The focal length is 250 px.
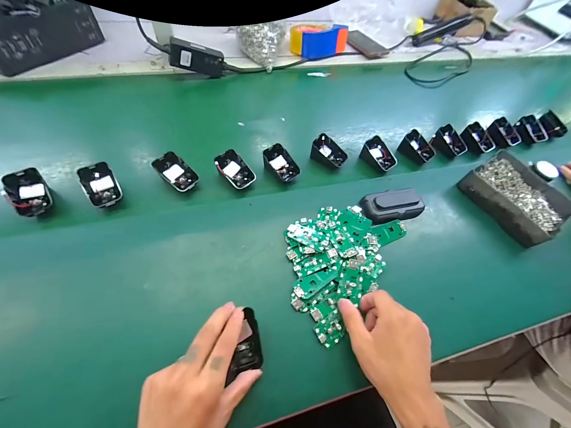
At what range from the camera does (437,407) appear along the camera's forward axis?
26.2 centimetres

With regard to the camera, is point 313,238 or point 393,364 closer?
point 393,364

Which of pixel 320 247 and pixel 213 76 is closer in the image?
pixel 320 247

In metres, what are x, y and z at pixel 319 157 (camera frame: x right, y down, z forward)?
(0.065, -0.107, 0.485)

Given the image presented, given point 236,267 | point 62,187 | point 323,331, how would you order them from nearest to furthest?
point 323,331
point 236,267
point 62,187

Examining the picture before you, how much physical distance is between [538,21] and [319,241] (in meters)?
1.520

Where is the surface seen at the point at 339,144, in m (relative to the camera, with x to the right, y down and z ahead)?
(0.115, -0.147, 0.536)

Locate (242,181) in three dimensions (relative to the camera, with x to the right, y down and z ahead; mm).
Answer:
(-73, -55, 436)

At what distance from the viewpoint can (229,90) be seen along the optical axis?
67.2 centimetres

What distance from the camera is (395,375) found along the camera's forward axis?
0.852 feet

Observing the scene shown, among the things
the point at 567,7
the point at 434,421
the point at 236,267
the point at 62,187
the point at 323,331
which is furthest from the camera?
the point at 567,7

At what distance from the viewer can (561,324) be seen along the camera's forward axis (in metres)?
0.526

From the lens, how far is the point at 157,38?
55.6 centimetres

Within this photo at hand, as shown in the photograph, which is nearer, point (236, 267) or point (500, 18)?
point (236, 267)

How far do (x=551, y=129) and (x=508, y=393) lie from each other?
2.165 feet

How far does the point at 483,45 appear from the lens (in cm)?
84.6

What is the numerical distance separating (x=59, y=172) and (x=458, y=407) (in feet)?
4.042

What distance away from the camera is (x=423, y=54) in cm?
78.7

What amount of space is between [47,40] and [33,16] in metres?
0.042

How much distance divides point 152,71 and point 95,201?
1.284 feet

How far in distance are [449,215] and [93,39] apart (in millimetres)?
899

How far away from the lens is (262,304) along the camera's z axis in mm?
346

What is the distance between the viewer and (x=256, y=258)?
0.369 m
